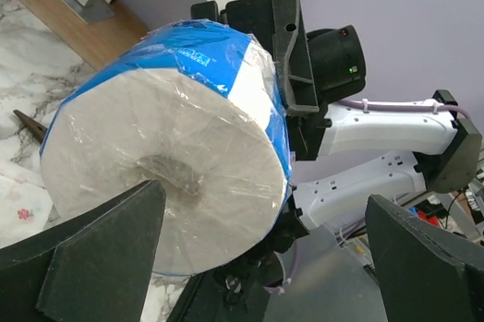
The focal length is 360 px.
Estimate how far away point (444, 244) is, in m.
0.09
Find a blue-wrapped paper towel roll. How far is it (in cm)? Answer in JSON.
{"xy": [184, 113], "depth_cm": 14.0}
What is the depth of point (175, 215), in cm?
16.6
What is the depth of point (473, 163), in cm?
48.6
